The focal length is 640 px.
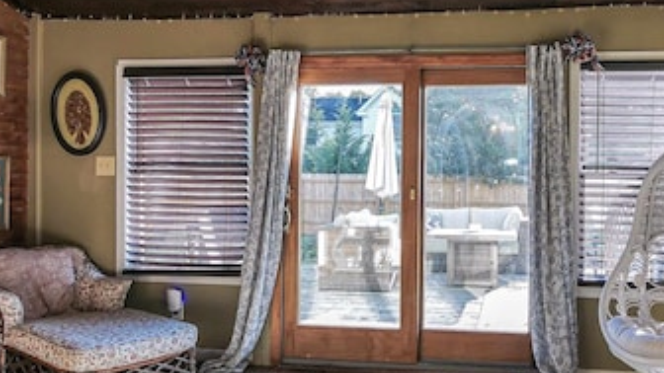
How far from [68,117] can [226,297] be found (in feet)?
5.91

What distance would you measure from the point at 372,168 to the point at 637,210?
6.53ft

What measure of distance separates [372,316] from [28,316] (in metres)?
2.19

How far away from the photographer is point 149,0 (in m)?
4.88

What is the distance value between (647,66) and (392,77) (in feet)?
5.72

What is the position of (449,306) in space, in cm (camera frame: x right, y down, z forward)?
(84, 86, 442)

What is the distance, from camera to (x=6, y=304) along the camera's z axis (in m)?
4.07

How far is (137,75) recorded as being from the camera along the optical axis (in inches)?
198

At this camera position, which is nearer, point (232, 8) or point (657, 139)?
point (657, 139)

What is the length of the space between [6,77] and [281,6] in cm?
204

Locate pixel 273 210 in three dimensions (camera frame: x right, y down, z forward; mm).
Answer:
(-385, 168, 4597)

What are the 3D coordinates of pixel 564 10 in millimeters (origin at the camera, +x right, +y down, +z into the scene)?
(1573, -1197, 4134)

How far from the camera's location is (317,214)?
15.5ft

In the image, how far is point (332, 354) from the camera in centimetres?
464

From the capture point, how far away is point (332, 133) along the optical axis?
4670 millimetres

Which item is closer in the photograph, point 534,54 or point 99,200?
point 534,54

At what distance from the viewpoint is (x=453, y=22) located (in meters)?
4.36

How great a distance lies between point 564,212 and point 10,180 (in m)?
3.97

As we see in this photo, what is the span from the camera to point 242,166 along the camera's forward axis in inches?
190

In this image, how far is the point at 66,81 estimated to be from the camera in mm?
5169

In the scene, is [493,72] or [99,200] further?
[99,200]
